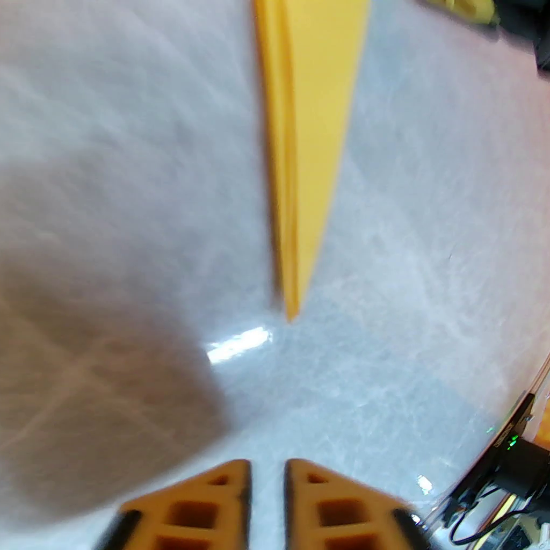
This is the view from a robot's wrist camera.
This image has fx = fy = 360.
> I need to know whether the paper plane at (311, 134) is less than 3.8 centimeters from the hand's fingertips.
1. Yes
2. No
2
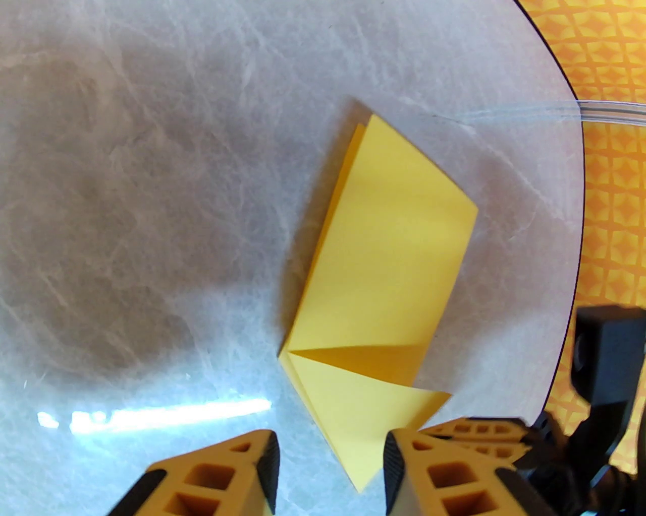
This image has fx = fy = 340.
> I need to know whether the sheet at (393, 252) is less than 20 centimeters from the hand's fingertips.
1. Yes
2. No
1
